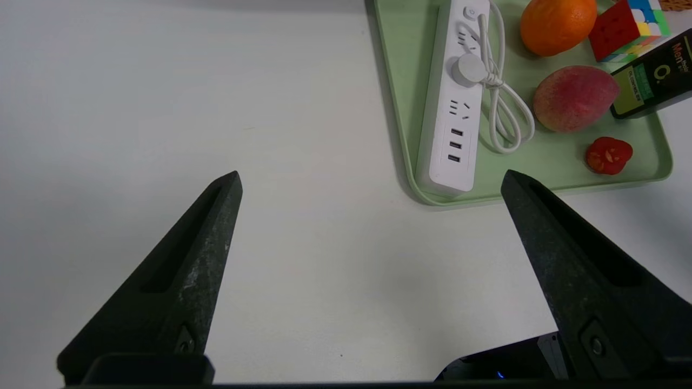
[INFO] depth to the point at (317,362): 29.6 cm.
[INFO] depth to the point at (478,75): 35.5 cm.
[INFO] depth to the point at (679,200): 44.6 cm.
